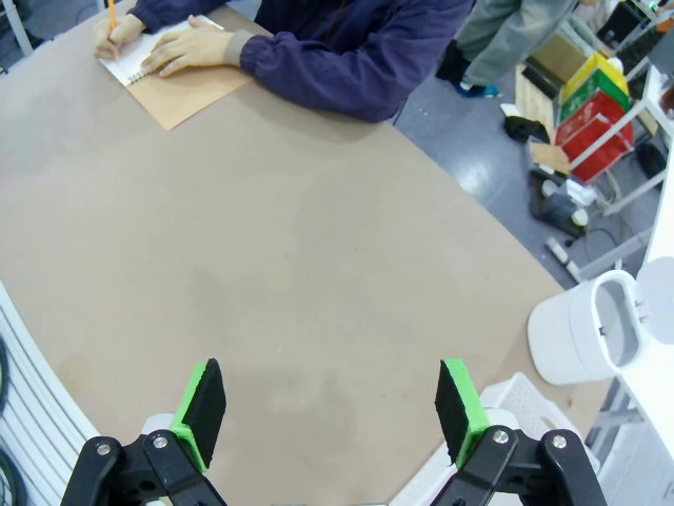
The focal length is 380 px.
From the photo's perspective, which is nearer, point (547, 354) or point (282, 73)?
point (547, 354)

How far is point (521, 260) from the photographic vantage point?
0.541 m

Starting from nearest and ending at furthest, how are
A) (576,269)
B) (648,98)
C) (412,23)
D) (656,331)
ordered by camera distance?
1. (656,331)
2. (412,23)
3. (648,98)
4. (576,269)

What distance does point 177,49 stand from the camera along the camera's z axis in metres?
0.497

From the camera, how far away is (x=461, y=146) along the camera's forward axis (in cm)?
178.1

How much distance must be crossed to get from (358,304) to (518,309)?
0.242m

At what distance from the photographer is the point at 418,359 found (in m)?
0.458

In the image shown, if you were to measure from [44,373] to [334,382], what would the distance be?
1.184 ft

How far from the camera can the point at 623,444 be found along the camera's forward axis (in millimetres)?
1256

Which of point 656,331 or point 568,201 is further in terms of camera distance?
point 568,201

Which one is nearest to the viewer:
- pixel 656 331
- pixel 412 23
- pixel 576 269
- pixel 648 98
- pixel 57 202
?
pixel 656 331

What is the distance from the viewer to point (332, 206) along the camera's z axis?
50.5 cm

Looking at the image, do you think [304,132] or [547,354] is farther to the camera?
[304,132]

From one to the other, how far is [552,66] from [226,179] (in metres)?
2.612

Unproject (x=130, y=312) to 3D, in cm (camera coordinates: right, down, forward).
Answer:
(-24.6, 6.0, 40.6)

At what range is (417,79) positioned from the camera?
19.90 inches

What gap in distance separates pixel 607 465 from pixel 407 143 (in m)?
1.746

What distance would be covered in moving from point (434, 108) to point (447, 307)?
5.364 feet

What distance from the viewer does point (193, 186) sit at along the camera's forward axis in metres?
0.475

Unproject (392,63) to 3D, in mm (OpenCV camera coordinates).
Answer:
(76, -274, 478)

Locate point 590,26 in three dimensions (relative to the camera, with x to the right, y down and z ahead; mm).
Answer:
(1857, -1727, 1980)

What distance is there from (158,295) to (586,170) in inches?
85.40

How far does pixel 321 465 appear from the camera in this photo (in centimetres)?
39.3
